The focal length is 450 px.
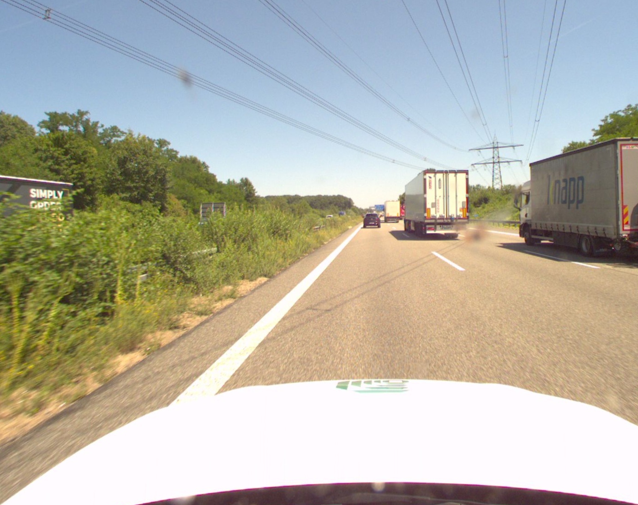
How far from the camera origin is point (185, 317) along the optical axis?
6925mm

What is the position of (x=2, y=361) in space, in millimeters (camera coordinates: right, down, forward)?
(-2674, 897, 4267)

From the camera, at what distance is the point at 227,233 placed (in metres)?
12.1

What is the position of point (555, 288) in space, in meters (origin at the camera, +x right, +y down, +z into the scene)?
(4.67, 0.70, 8.43)

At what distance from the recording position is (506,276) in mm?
10328

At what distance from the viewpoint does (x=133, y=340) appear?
5.51 metres

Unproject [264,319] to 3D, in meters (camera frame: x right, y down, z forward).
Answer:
(-0.75, 0.94, 6.78)

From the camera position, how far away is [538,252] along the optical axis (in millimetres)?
16093

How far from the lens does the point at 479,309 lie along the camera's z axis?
691cm

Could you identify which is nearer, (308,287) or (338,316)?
(338,316)

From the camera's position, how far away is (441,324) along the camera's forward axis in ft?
19.8

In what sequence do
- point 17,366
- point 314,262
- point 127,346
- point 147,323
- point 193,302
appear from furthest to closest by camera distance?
point 314,262
point 193,302
point 147,323
point 127,346
point 17,366

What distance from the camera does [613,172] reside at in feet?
40.3

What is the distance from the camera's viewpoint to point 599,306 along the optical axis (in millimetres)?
6860

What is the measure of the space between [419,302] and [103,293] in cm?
467

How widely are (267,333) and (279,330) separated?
0.58 ft

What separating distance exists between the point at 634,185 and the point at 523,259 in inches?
151

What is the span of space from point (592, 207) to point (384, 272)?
305 inches

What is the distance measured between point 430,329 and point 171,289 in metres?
4.52

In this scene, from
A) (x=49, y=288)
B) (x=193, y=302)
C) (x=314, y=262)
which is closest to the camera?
(x=49, y=288)

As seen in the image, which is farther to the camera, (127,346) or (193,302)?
(193,302)

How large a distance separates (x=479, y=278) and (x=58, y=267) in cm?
817

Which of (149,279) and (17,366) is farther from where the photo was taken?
(149,279)
